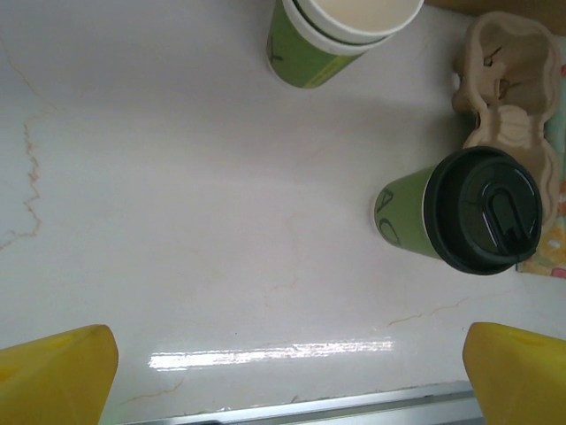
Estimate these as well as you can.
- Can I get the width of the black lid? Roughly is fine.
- 0.08 metres.
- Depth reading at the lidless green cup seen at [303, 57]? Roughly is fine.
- 0.25 metres.
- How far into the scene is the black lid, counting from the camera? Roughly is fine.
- 0.22 metres.
